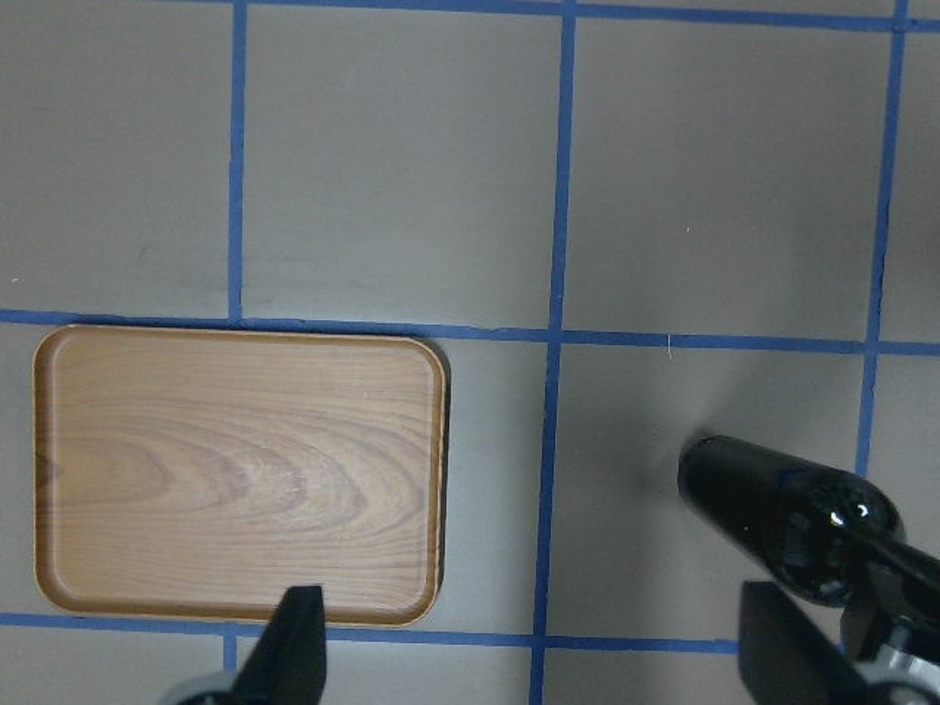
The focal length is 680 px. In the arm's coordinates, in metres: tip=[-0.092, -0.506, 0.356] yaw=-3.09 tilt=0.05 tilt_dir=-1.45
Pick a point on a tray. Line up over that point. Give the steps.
Tray: at (221, 469)
Where the gripper would land: (492, 401)
Gap right in the picture ≈ -0.209 m
Gap up in the picture ≈ -0.051 m
Picture right, in the arm's axes = (cos(yaw), sin(yaw)) = (cos(-3.09), sin(-3.09)) = (-0.999, -0.052)
Picture up, in the arm's axes = (-sin(yaw), cos(yaw)) = (0.052, -0.999)
Move = gap right · picture right + gap up · picture up = -0.209 · (-0.999, -0.052) + (-0.051) · (0.052, -0.999) = (0.206, 0.062) m
Target = tip + move = (-0.092, -0.506) + (0.206, 0.062) = (0.114, -0.444) m
Length of the move = √(0.206² + 0.062²) = 0.215 m
Already lined up (within 0.02 m)? 0.215 ≥ 0.02, so no
